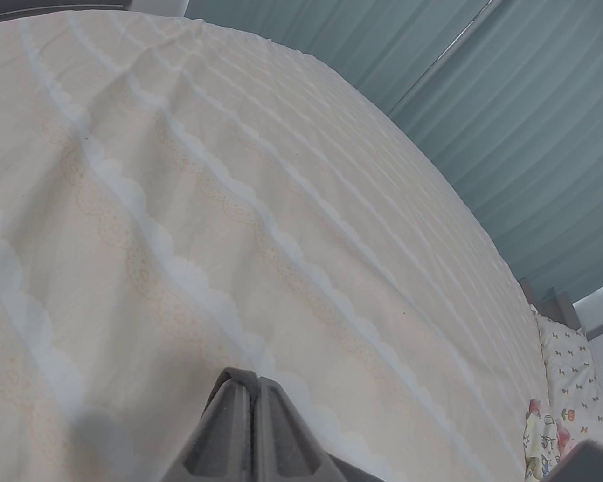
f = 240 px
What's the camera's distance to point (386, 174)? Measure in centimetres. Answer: 41.9 cm
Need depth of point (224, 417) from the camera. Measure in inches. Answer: 2.4 in
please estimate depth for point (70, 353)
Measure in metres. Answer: 0.061 m
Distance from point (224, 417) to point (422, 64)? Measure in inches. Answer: 58.4 in
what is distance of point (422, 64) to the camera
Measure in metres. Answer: 1.022 m
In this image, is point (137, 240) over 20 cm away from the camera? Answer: no
